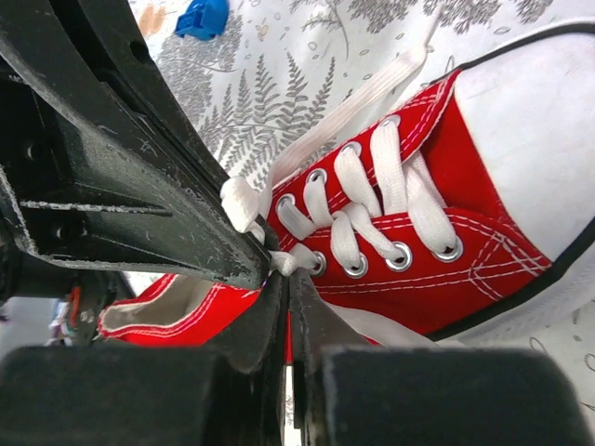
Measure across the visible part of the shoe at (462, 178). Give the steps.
Real size: about 9.4 cm
Edges: (444, 76), (491, 339)
Size in the image = sqrt((491 - 444)^2 + (339 - 76)^2) = 267 px
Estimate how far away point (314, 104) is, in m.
0.235
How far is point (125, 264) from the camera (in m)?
0.137
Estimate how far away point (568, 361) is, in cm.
13.0
